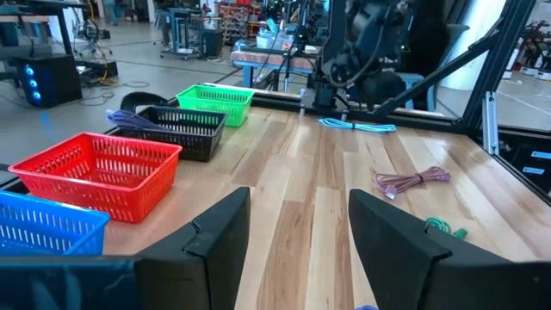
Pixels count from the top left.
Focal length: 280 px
<question>Hey, can you tell whether the gripper is left or right of the red basket near (108, 173) in this picture?
A: right
B: left</question>
<answer>A: right</answer>
<question>Which way, closer to the camera or farther from it, must the red basket near (108, 173) be carried to arrive at the blue basket near (48, 227)?
A: farther
B: closer</question>
<answer>B: closer</answer>
<question>Which way — left or right — should the gripper slide to avoid the blue basket near (48, 227)?
A: right
B: left</question>
<answer>A: right</answer>
<question>relative to the red basket near (108, 173), is the blue basket near (48, 227) down or up in the photo
A: down
B: up</question>
<answer>A: down</answer>
